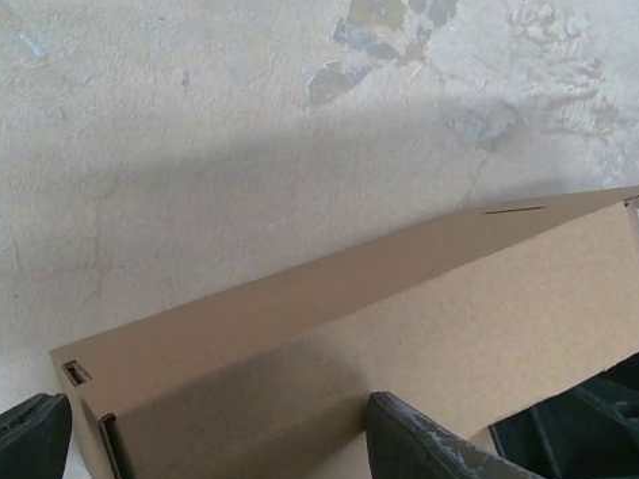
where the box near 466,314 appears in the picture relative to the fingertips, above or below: above
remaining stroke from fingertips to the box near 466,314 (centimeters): 2.4
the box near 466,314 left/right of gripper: right
